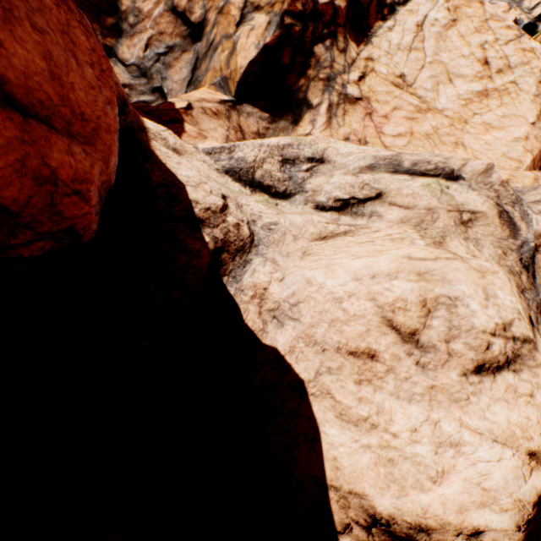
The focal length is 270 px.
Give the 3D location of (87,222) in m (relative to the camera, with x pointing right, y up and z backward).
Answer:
(-1.86, 0.49, -2.75)

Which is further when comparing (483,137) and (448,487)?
(483,137)

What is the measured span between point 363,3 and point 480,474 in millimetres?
18161

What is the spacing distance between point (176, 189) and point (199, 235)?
0.85m

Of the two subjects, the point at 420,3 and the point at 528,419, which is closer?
the point at 528,419

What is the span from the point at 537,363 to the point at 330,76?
13.0m

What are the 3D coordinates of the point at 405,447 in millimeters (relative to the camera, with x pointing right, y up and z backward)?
(1250, -1642, -2508)

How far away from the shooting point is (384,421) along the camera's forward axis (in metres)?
2.66

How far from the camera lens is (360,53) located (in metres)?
12.9

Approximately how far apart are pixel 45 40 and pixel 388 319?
430cm

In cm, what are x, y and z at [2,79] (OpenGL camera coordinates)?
(-209, 150, -212)

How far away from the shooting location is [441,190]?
4223 mm

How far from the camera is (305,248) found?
14.4ft

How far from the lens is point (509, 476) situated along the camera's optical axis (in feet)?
7.08

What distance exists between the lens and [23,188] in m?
2.16

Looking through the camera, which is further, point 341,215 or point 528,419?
point 341,215

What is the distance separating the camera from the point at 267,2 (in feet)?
36.7

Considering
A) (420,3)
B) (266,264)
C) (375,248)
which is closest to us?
(375,248)

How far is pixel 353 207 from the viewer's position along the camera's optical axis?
181 inches

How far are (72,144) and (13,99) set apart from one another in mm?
462

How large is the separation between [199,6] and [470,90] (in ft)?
43.6

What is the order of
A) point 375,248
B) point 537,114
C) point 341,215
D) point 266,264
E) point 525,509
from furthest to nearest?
point 537,114, point 341,215, point 266,264, point 375,248, point 525,509

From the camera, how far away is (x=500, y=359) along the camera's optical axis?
246cm
